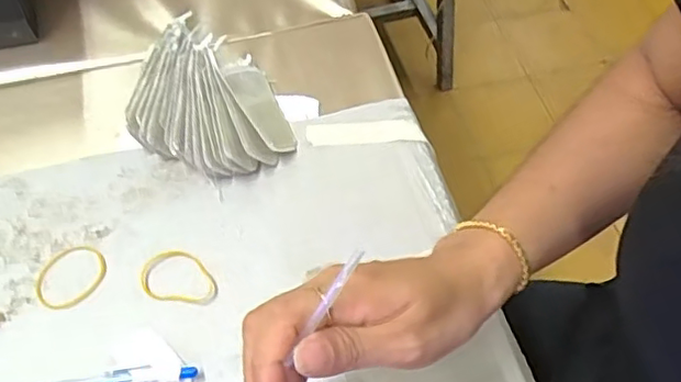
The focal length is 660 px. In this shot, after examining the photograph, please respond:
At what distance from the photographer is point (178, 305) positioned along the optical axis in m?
0.42

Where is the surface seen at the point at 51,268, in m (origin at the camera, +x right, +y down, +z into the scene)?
(-0.191, 0.051, 0.433)

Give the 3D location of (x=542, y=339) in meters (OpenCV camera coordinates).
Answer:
(0.159, 0.118, 0.518)

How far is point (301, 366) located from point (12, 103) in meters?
0.37

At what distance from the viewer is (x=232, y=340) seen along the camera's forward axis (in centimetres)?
40.6

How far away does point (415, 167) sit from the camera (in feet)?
1.57

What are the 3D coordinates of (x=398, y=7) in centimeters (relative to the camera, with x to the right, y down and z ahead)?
(13.2, -42.0, 149.5)

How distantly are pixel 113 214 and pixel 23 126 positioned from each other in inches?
4.61

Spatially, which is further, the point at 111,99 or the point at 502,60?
the point at 502,60

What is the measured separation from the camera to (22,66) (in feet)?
1.79

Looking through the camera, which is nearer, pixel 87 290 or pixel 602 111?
pixel 602 111

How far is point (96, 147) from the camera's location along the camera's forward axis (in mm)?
491

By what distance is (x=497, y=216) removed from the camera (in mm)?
366

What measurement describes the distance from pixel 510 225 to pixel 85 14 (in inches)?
16.60

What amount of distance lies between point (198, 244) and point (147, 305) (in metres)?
0.05

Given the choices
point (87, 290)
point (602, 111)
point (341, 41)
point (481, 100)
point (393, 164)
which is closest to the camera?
point (602, 111)

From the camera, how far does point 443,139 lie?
4.704 feet

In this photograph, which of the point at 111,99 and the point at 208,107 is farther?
the point at 111,99

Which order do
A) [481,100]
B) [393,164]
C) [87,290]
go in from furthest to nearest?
[481,100] > [393,164] > [87,290]

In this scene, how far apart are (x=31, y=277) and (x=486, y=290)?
293 mm

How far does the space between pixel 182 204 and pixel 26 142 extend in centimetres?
13.8

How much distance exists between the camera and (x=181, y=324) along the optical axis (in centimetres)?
40.9

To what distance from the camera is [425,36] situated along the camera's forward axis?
4.856 feet
